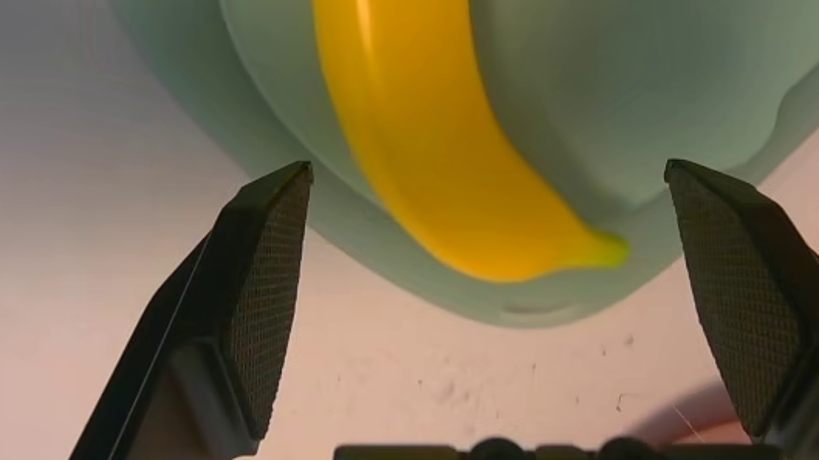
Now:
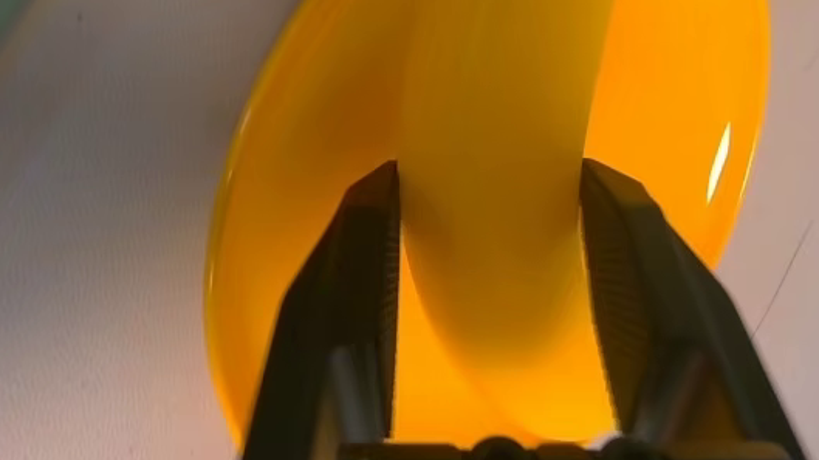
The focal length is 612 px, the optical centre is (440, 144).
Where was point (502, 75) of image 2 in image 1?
out of view
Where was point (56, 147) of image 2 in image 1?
[816, 161]
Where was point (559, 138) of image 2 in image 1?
out of view
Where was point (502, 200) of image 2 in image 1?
out of view
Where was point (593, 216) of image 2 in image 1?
on the gripper
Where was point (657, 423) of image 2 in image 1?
on the gripper
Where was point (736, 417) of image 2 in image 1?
on the gripper
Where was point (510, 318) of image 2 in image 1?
out of view
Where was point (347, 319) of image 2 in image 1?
on the gripper
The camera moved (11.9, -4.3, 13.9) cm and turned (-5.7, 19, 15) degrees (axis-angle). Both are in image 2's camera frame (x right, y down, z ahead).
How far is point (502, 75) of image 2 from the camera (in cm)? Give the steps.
Same point in image 1: out of view, so can't triangulate
Depth by eye: about 10.6 cm
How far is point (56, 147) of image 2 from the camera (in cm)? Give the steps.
Same point in image 1: (816, 161)
Lens distortion: small
Without the rotation = (816, 161) rotated by (5.7, -19, -15) degrees = (566, 40)
Shift in x = 566 - 56 = 510 px
Pixels from centre = 566 - 440 = 126 px
Depth = (focal length * move right - pixels from centre * move ahead) / shift = (612 * 11.9 - 126 * 13.9) / 510 = (7282.8 - 1751.4) / 510 = 5531.4 / 510 = 10.8 cm
